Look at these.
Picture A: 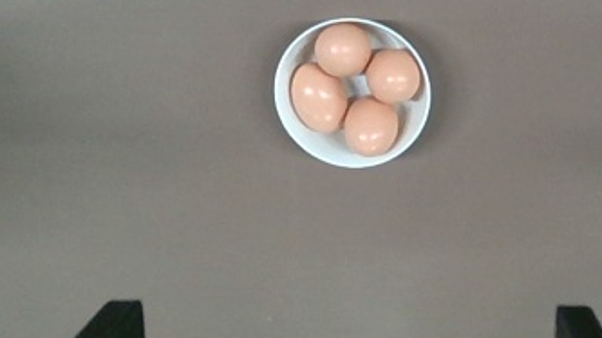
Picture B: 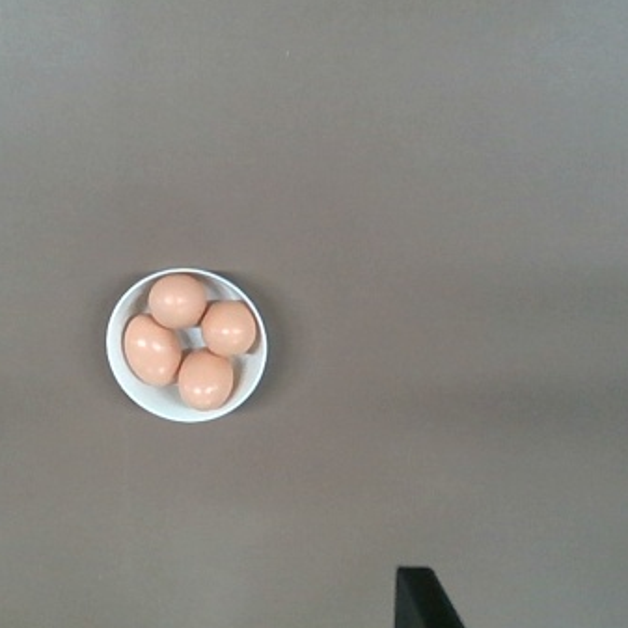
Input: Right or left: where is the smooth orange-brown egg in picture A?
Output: Right.
